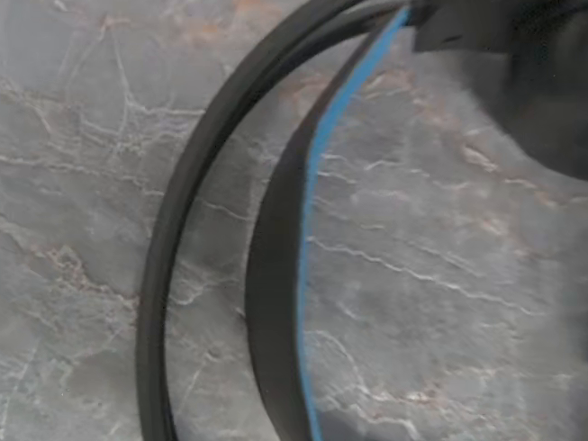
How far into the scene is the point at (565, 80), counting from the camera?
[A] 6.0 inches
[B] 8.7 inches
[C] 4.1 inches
[A] 6.0 inches
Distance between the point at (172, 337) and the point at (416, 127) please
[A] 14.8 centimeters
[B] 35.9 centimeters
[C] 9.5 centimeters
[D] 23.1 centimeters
[C] 9.5 centimeters
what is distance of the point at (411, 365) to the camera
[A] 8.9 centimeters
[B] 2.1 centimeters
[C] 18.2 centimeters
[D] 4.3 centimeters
[C] 18.2 centimeters
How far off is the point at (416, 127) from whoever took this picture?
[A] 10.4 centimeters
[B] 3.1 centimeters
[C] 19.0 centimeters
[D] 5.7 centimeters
[C] 19.0 centimeters
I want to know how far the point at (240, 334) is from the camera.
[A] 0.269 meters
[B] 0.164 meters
[B] 0.164 meters
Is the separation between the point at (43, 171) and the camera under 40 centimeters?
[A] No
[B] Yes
[B] Yes
